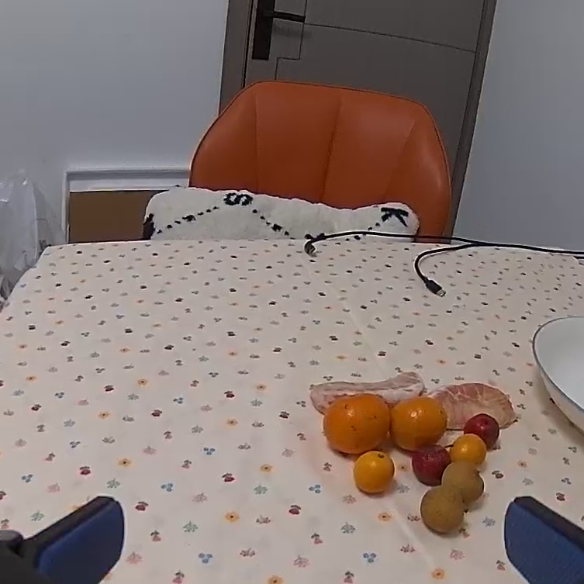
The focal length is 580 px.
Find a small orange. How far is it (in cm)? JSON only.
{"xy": [355, 422], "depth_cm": 35.8}
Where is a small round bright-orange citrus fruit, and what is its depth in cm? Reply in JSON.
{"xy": [372, 468], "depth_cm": 34.0}
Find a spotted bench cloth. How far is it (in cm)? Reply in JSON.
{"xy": [139, 373], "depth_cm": 42.4}
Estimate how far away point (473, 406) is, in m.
0.414
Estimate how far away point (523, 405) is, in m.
0.446
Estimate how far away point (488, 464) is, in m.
0.380
